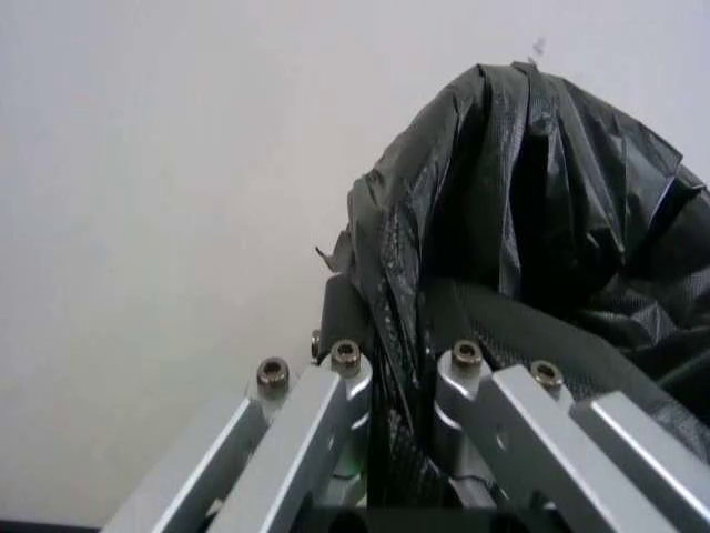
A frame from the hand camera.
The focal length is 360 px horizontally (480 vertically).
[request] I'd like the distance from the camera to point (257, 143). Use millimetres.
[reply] Estimated at 388 millimetres.
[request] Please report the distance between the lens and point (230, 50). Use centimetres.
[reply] Point (230, 50) sits about 35.8 centimetres away.
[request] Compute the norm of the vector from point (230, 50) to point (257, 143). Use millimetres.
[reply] roughly 72 millimetres
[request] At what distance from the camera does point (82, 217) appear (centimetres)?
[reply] Looks like 36.0 centimetres.
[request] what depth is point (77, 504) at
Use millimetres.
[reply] Point (77, 504) sits about 437 millimetres away.
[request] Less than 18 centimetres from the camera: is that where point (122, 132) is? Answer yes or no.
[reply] No
